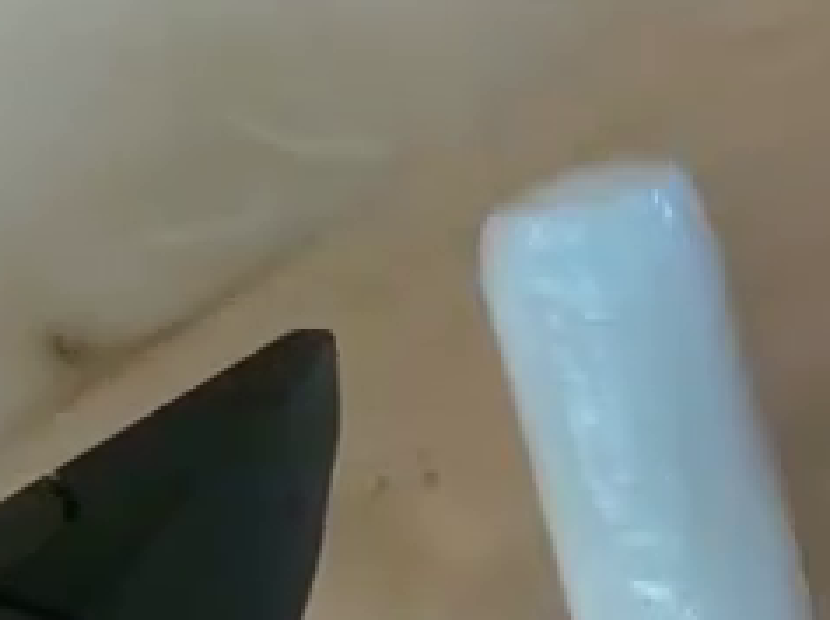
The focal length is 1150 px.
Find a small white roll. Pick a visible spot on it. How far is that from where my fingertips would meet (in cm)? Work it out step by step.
Where the fingertips would meet: at (662, 397), depth ≈ 10.9 cm
Small white roll: at (656, 492), depth ≈ 12.4 cm
Forward = object depth − fingertip depth = 12.4 − 10.9 = 1.5 cm
Right of the fingertips ≈ 0.1 cm
Down from the fingertips ≈ 1.3 cm
Straight-line distance = √(forward² + right² + down²) = √(1.5² + 0.1² + 1.3²) = 2.0 cm
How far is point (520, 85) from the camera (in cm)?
13.9
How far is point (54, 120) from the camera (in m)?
0.125
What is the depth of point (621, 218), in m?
0.120
